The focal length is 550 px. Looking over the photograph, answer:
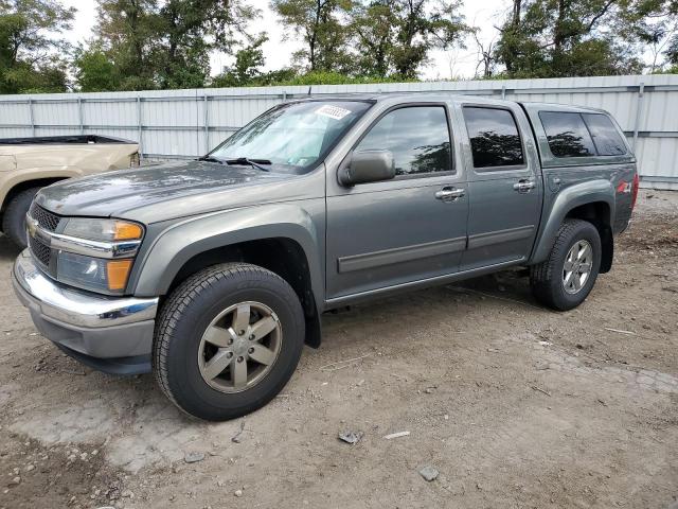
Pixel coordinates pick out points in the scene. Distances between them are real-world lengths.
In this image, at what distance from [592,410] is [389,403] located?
1185 mm

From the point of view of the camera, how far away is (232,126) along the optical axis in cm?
1436

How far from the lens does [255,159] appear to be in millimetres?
3664

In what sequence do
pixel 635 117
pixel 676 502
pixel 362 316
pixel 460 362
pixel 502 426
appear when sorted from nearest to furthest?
pixel 676 502 → pixel 502 426 → pixel 460 362 → pixel 362 316 → pixel 635 117

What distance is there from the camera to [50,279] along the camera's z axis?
9.53 feet

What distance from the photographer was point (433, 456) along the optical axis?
8.96 feet

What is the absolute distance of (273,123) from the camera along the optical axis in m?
4.04

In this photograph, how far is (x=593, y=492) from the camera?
2.49m

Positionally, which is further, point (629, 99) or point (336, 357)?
point (629, 99)

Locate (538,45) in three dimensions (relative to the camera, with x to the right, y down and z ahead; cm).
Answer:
(963, -1009, 2647)

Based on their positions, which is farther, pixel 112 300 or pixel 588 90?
pixel 588 90

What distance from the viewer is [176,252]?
8.73 feet

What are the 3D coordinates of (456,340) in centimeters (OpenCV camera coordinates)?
(89, 66, 419)

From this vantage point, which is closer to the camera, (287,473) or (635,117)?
(287,473)

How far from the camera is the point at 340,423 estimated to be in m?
3.02

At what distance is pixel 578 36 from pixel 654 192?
764 inches

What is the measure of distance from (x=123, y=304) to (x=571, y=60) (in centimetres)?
2711

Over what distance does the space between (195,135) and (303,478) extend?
1390 cm

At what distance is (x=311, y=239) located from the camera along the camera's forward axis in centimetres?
313

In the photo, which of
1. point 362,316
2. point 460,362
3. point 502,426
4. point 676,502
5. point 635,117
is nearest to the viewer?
point 676,502

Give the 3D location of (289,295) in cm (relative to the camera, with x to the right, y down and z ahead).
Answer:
(-27, 23, 305)

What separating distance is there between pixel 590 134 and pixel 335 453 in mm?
3812

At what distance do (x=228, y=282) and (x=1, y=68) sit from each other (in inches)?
1739
